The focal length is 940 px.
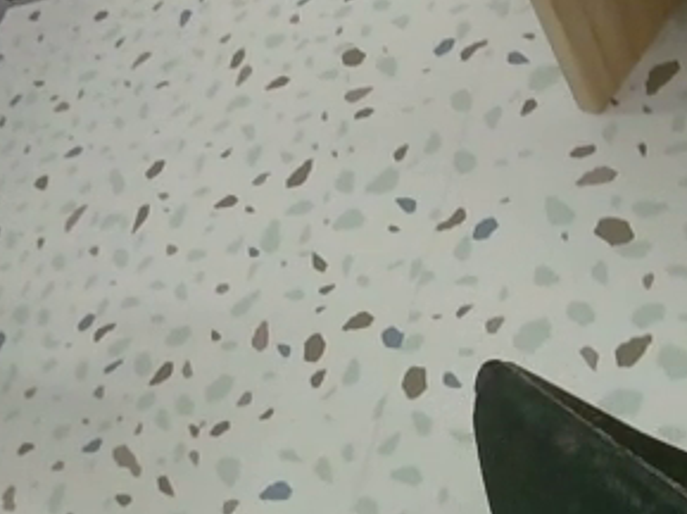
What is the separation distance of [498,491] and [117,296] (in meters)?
0.549

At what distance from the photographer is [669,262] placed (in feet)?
1.593

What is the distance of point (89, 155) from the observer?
77.0 centimetres

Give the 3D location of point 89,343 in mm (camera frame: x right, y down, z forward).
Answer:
(-180, 61, 645)

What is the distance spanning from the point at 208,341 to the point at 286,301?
2.32 inches

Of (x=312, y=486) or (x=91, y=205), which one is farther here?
(x=91, y=205)

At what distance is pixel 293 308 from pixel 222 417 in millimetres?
80

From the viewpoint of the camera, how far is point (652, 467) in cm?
10.2

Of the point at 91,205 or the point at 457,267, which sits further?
the point at 91,205

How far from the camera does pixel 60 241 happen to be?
0.724 metres

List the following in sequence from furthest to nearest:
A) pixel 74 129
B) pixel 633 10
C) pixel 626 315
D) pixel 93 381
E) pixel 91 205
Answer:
pixel 74 129
pixel 91 205
pixel 93 381
pixel 633 10
pixel 626 315

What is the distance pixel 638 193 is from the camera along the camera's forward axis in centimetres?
51.4

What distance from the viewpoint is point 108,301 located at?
0.659m

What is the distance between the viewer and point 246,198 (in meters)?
0.651

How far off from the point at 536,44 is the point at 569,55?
0.092m

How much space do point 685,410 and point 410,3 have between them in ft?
1.186

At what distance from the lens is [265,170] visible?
65.9 cm

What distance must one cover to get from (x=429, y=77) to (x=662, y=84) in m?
0.149

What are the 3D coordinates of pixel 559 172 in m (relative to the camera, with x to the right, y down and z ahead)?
(0.119, -0.047, 0.545)

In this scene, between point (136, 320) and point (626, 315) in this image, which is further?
point (136, 320)

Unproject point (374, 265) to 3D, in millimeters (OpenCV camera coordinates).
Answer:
(17, 5, 568)

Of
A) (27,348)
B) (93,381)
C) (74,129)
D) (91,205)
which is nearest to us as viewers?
(93,381)

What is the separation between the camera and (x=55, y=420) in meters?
0.620
